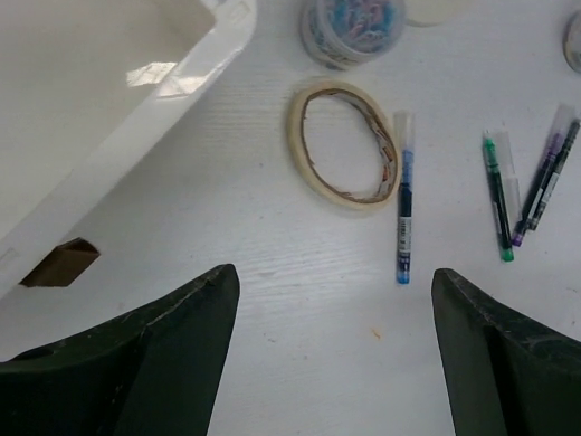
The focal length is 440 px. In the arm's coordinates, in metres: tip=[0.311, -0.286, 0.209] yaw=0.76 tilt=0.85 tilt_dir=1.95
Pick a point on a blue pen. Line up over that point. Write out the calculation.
Blue pen: at (403, 119)
Going straight down, the gripper lands at: (242, 222)
Error right in the picture ~ 0.128 m
Error up in the picture ~ 0.081 m
Picture right, in the arm's axes = (cos(yaw), sin(yaw)) = (cos(0.76), sin(0.76)) = (0.725, 0.689)
Picture up, in the arm's axes = (-sin(yaw), cos(yaw)) = (-0.689, 0.725)
Move = error right * picture right + error up * picture up = 0.128 * (0.725, 0.689) + 0.081 * (-0.689, 0.725) = (0.037, 0.147) m
Goal = tip + move = (0.311, -0.286) + (0.037, 0.147) = (0.348, -0.139) m
Length of the move = sqrt(0.037**2 + 0.147**2) = 0.152 m
Lined up before moving (within 0.02 m)? 0.152 >= 0.02, so no
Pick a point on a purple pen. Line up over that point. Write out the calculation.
Purple pen: at (564, 115)
Going straight down, the gripper lands at: (242, 222)
Error right in the picture ~ 0.301 m
Error up in the picture ~ 0.093 m
Picture right, in the arm's axes = (cos(yaw), sin(yaw)) = (cos(0.76), sin(0.76)) = (0.725, 0.689)
Picture up, in the arm's axes = (-sin(yaw), cos(yaw)) = (-0.689, 0.725)
Move = error right * picture right + error up * picture up = 0.301 * (0.725, 0.689) + 0.093 * (-0.689, 0.725) = (0.154, 0.275) m
Goal = tip + move = (0.311, -0.286) + (0.154, 0.275) = (0.465, -0.011) m
Length of the move = sqrt(0.154**2 + 0.275**2) = 0.315 m
Lined up before moving (within 0.02 m)? 0.315 >= 0.02, so no
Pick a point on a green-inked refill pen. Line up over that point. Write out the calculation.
Green-inked refill pen: at (489, 150)
Going straight down, the gripper lands at: (242, 222)
Error right in the picture ~ 0.214 m
Error up in the picture ~ 0.058 m
Picture right, in the arm's axes = (cos(yaw), sin(yaw)) = (cos(0.76), sin(0.76)) = (0.725, 0.689)
Picture up, in the arm's axes = (-sin(yaw), cos(yaw)) = (-0.689, 0.725)
Move = error right * picture right + error up * picture up = 0.214 * (0.725, 0.689) + 0.058 * (-0.689, 0.725) = (0.115, 0.189) m
Goal = tip + move = (0.311, -0.286) + (0.115, 0.189) = (0.426, -0.097) m
Length of the move = sqrt(0.115**2 + 0.189**2) = 0.221 m
Lined up before moving (within 0.02 m)? 0.221 >= 0.02, so no
